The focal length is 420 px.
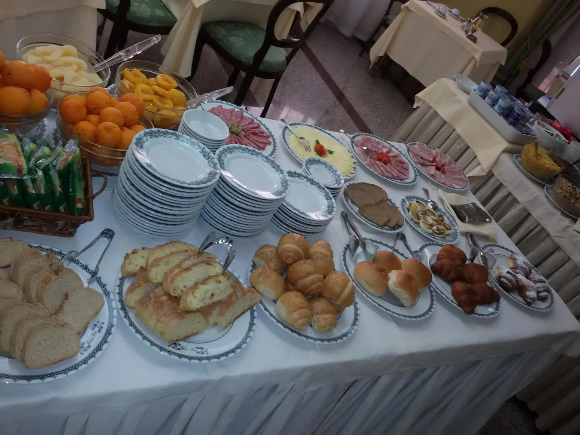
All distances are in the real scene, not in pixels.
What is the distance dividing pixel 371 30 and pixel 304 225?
176 inches

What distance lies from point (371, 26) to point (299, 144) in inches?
161

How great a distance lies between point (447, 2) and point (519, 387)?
4.78 metres

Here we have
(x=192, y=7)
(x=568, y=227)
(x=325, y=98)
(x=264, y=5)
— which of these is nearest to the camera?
(x=568, y=227)

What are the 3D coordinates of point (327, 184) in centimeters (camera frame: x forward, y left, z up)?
(114, -10, 9)

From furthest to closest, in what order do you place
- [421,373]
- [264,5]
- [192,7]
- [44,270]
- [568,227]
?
[264,5]
[192,7]
[568,227]
[421,373]
[44,270]

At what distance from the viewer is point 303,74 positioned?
3768mm

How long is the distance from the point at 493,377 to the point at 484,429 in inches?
25.6

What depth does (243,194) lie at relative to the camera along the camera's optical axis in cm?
83

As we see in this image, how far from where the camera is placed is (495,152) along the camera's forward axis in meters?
1.96

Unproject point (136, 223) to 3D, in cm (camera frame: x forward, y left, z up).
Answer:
(80, 29, -1)

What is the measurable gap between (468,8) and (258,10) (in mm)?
3292

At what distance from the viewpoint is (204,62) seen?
318 centimetres

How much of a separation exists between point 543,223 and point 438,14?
2417 millimetres

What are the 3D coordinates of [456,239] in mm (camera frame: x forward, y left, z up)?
(1261, -501, -66)

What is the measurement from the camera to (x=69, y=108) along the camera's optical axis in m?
0.79

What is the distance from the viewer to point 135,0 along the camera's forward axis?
208 centimetres

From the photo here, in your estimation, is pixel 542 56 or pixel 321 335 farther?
pixel 542 56

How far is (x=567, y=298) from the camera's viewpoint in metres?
1.75

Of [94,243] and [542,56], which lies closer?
[94,243]

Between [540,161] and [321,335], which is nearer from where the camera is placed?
[321,335]

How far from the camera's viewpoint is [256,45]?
2.38 metres

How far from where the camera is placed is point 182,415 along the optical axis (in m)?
0.78
